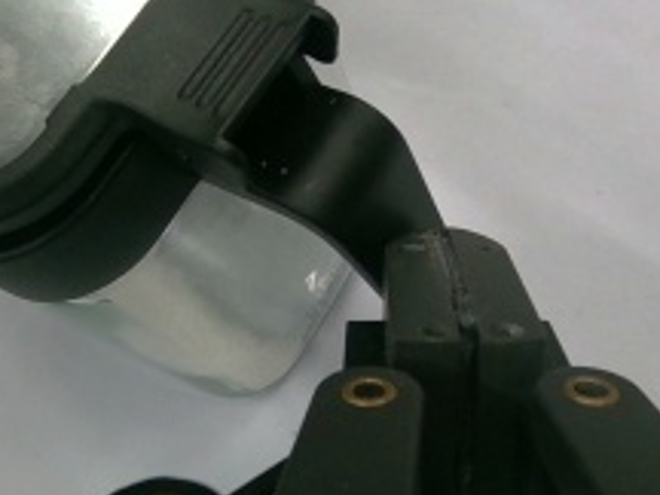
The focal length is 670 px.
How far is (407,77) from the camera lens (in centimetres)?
18.4

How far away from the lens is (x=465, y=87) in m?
0.177

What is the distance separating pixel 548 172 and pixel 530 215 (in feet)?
0.041

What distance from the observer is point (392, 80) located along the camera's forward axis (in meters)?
0.185

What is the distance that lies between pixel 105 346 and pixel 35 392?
0.070 feet

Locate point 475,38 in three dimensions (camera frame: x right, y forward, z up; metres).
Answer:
(0.041, 0.183, 0.059)

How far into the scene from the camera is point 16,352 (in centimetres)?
18.4

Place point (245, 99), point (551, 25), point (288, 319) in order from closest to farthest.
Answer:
point (245, 99) < point (288, 319) < point (551, 25)

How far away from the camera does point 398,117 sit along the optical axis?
17.9cm

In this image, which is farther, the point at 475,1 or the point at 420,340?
the point at 475,1

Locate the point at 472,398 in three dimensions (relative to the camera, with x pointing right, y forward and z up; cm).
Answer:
(1.6, 7.5, -1.7)

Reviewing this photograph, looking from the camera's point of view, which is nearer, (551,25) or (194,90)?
(194,90)

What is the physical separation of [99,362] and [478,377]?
12.7cm

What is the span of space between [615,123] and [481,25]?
1.97 inches

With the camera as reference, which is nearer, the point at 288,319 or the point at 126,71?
the point at 126,71

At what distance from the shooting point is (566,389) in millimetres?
67

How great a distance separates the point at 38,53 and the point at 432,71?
0.372 feet

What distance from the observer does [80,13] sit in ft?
0.305

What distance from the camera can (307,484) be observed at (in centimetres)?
5.6

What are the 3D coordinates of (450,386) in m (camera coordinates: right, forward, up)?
(0.014, 0.074, -0.016)

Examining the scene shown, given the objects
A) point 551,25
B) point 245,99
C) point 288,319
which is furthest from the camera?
point 551,25

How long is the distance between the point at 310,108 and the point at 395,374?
33 mm

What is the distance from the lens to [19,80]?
94 millimetres
